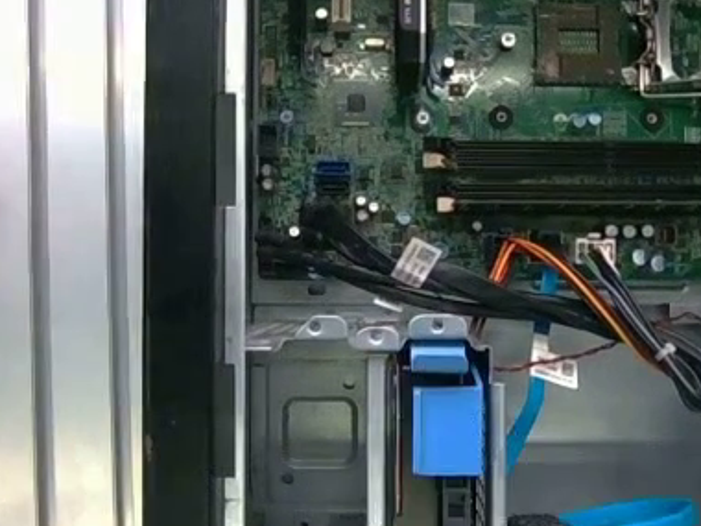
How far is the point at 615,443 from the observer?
14.46 inches

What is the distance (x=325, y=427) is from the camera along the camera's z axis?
14.55 inches

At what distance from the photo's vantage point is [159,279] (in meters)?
0.201

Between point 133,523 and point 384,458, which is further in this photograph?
point 133,523

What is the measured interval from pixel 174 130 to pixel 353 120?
166 millimetres

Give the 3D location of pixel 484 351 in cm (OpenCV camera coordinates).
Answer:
(4.2, 2.8, 22.8)

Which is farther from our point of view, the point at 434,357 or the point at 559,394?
the point at 559,394

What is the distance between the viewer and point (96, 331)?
380 mm

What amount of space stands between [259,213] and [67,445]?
156mm

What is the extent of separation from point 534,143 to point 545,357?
10.6 centimetres

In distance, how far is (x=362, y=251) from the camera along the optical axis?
0.975 ft

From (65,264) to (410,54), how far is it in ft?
0.686

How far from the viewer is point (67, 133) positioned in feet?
1.254

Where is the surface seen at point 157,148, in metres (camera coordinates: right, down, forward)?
(-0.052, -0.031, 0.202)

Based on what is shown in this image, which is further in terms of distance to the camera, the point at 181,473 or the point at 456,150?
the point at 456,150

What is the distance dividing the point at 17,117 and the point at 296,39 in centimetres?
15.0

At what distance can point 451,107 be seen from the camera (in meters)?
0.357

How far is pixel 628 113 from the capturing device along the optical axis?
0.354 meters

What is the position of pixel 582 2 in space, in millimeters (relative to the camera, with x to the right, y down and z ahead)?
(114, -128, 354)

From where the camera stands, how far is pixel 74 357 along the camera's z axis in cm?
38.0

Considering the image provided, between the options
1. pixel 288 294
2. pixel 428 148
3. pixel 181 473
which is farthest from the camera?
pixel 288 294

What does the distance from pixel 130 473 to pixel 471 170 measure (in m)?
0.230

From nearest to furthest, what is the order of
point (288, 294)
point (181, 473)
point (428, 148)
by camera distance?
1. point (181, 473)
2. point (428, 148)
3. point (288, 294)
